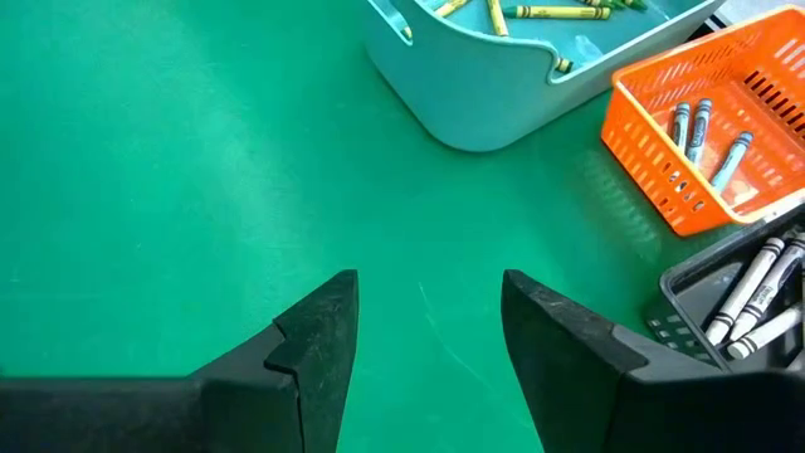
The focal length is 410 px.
Input: With x right, y down, z forward as the camera axes, give the position of the yellow crayon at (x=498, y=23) relative to the gripper's fingertips in millimeters.
Output: (70, -181, 222)
